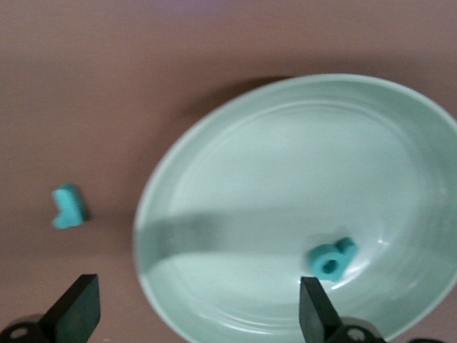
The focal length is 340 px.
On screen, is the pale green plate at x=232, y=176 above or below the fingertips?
above
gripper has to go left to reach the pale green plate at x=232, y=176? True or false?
false
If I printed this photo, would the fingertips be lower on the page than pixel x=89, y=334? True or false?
false
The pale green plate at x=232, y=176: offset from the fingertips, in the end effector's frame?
right 1.5 cm, then up 4.6 cm, then forward 3.6 cm
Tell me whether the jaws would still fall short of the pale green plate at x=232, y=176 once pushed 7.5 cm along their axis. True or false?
false
